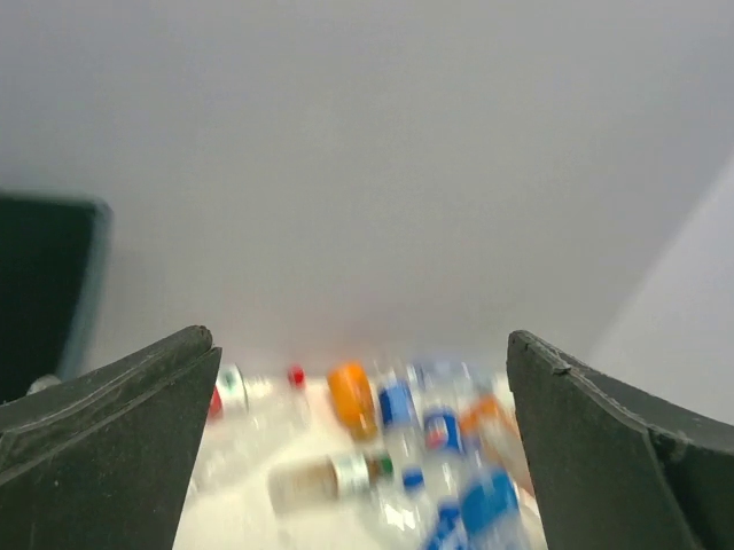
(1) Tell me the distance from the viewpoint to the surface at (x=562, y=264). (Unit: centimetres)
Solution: 82.0 cm
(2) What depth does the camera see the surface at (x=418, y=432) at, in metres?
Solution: 0.755 m
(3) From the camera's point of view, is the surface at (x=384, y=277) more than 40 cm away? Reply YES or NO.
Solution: YES
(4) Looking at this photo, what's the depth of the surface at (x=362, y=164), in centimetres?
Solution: 60.6 cm
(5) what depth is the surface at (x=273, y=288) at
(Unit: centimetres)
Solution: 69.5 cm
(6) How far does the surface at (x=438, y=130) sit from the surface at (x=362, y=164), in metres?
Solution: 0.101 m
